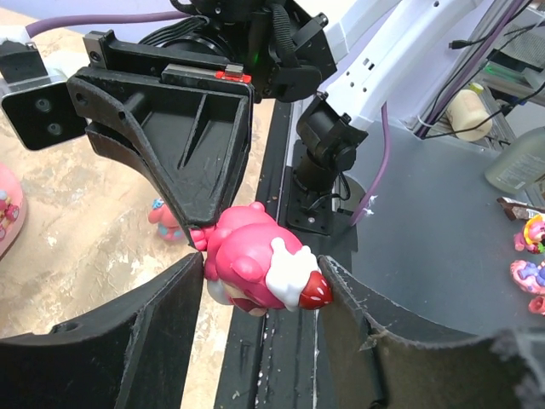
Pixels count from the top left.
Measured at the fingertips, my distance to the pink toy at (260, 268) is 3.4 cm.
